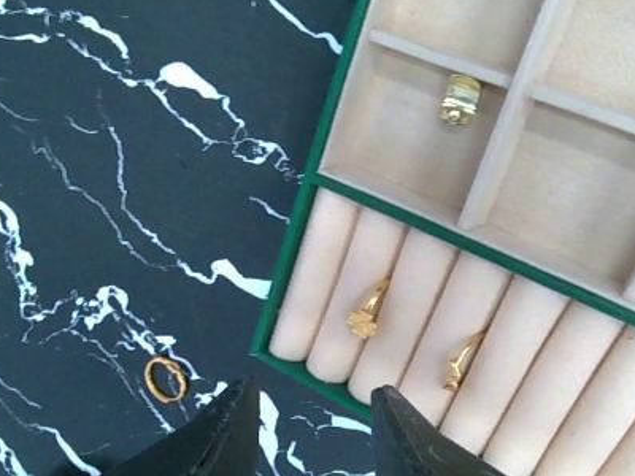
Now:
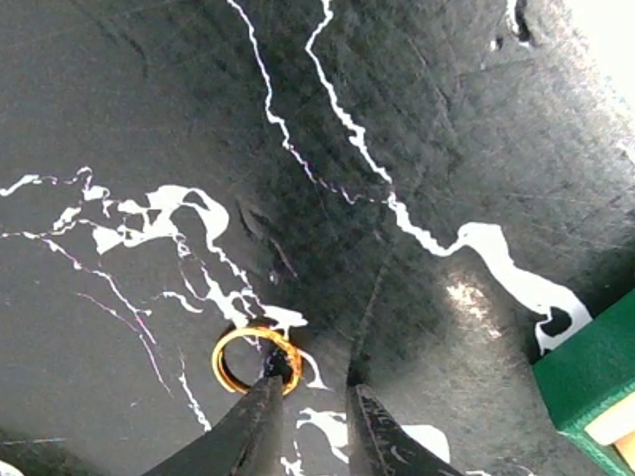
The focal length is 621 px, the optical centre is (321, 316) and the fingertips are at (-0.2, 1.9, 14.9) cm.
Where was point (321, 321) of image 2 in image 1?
[180, 337]
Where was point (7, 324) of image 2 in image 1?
[71, 380]
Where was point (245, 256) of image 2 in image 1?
[139, 312]
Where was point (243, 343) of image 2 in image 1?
[158, 367]
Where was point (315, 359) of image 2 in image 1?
[188, 361]
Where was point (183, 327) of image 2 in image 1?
[131, 360]
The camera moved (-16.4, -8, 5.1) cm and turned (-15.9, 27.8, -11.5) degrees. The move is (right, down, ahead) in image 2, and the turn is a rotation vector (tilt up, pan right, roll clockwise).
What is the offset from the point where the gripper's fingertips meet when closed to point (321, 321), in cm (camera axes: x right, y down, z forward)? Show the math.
Match in image 1: (180, 337)
Lens distortion: small
Without the rotation = (180, 337) rotated by (15.9, -27.8, 11.5) degrees = (-208, 62)
Parallax in x = -208 - 321 = -529 px
Pixels from centre = -208 - 321 = -529 px
Depth = (focal length * move right - pixels from centre * move ahead) / parallax = (621 * (-16.4) - (-529) * 5.1) / (-529) = (-10184.4 - (-2697.9)) / (-529) = -7486.5 / (-529) = 14.2 cm
Right of the camera = (x - centre x) * depth / focal length = (321 - 321) * 14.2 / 621 = 0.0 cm
Down from the camera = (y - centre y) * depth / focal length = (321 - 316) * 14.2 / 621 = 0.1 cm
Offset = (right, down, depth) - fingertips = (0.0, 0.1, 14.2) - (-0.2, 1.9, 14.9) = (0.2, -1.8, -0.7) cm
Between the fingers? maybe
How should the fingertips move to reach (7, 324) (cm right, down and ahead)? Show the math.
Match in image 1: (71, 380)
Lens distortion: small
Without the rotation = (71, 380) rotated by (15.9, -27.8, 11.5) degrees = (-419, 76)
Parallax in x = -419 - 7 = -426 px
Pixels from centre = -419 - 321 = -740 px
Depth = (focal length * move right - pixels from centre * move ahead) / parallax = (621 * (-16.4) - (-740) * 5.1) / (-426) = (-10184.4 - (-3774)) / (-426) = -6410.4 / (-426) = 15.0 cm
Right of the camera = (x - centre x) * depth / focal length = (7 - 321) * 15.0 / 621 = -7.6 cm
Down from the camera = (y - centre y) * depth / focal length = (324 - 316) * 15.0 / 621 = 0.2 cm
Offset = (right, down, depth) - fingertips = (-7.6, 0.2, 15.0) - (-0.2, 1.9, 14.9) = (-7.4, -1.7, 0.1) cm
Between the fingers? no
